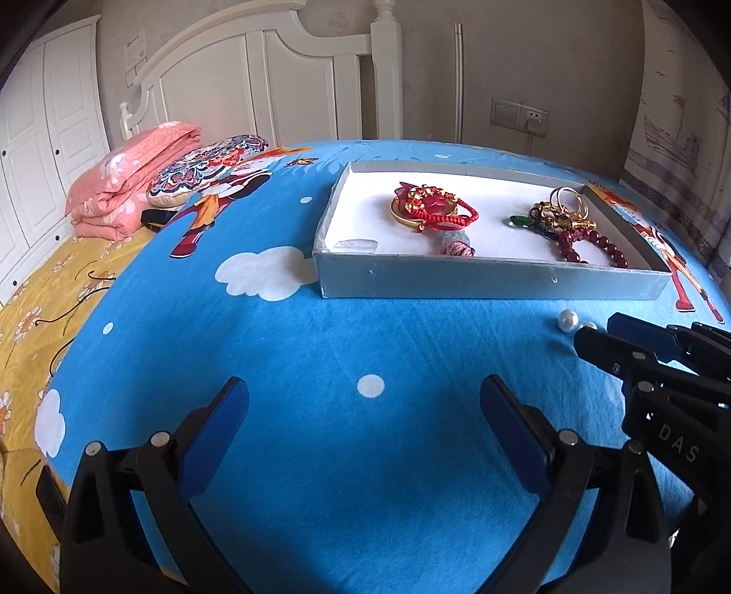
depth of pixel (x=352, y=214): 23.6 centimetres.
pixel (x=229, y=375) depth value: 13.3 centimetres.
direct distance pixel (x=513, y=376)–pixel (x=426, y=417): 5.1 centimetres.
